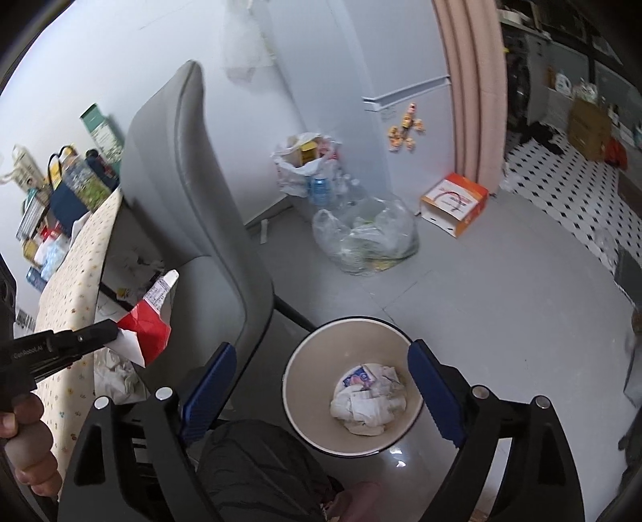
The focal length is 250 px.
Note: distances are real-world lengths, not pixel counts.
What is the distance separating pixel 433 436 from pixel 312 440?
18.78 inches

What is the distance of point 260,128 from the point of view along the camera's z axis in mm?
972

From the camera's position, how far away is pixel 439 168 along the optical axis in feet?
2.987

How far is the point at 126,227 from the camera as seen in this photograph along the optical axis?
0.899m

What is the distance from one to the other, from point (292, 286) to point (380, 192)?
0.529 m

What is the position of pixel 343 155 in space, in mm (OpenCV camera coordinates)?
(96, -508, 956)

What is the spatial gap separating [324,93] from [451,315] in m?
0.913

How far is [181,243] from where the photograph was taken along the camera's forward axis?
614 millimetres

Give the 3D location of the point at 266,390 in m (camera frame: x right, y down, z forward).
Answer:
(-0.198, 0.418, 0.813)

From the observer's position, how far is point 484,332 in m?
0.683

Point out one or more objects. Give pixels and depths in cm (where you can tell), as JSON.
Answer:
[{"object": "bin", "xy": [299, 363], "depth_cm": 43.5}, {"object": "table", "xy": [76, 257]}]

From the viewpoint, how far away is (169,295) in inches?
7.19

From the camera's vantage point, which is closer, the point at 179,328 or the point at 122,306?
the point at 179,328

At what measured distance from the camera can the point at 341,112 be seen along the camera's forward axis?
2.423 feet

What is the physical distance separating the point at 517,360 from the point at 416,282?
0.485m

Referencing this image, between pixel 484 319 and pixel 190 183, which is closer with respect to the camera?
pixel 190 183

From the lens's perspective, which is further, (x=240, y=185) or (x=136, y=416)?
(x=240, y=185)

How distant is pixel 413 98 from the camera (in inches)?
24.51
